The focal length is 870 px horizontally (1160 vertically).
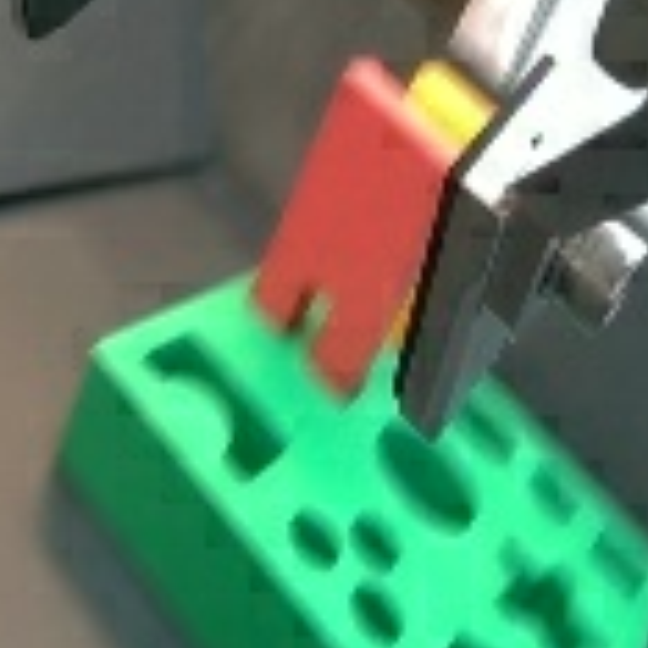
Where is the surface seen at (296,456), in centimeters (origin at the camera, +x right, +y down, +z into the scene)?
(-1.3, 4.3, 37.6)

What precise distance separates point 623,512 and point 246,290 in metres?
0.25

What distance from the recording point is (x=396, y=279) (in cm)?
40.2

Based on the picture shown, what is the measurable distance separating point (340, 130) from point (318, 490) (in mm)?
124

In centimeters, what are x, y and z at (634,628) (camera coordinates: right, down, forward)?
(14.5, 10.9, 43.6)

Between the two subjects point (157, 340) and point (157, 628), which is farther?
point (157, 340)

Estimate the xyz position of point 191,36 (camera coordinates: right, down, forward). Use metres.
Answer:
(-0.097, -0.157, 0.622)

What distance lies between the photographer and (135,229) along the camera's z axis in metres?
0.52

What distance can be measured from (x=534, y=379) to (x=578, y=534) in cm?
10.5

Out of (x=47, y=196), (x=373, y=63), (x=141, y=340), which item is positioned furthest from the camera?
(x=373, y=63)

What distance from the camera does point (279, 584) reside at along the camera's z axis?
1.060ft

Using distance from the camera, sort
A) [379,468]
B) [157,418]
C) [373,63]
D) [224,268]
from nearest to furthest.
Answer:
[157,418] → [379,468] → [224,268] → [373,63]

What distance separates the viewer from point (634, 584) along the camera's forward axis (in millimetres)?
474

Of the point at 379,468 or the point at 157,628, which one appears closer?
the point at 157,628

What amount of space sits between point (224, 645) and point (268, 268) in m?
0.15

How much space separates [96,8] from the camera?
540mm

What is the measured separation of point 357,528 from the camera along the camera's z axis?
37.5 centimetres

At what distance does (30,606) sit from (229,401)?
114mm

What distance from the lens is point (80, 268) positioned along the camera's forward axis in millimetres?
468

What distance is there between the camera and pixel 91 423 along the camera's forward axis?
355 mm

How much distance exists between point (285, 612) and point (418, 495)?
145mm

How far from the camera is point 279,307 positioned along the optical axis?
1.413 feet

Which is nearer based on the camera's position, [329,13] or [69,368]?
[69,368]
